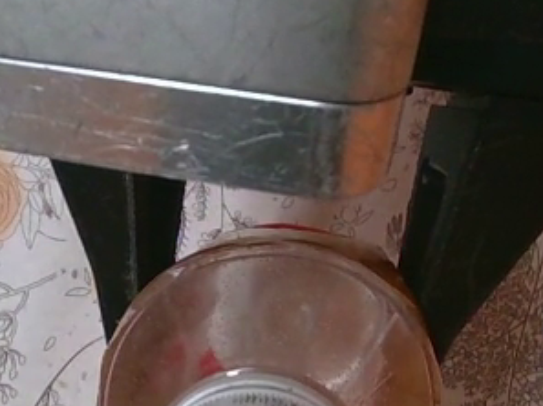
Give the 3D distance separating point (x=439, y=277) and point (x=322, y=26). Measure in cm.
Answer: 8.2
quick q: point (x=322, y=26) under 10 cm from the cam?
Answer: Yes.
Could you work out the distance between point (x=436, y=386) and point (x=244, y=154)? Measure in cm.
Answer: 8.0
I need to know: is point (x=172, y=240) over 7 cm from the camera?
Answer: Yes.
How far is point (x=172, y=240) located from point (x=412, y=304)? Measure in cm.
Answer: 4.8
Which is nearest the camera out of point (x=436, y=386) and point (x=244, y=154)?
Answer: point (x=244, y=154)
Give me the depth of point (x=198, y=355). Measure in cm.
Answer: 12.2
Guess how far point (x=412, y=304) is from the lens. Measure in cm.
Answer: 12.4
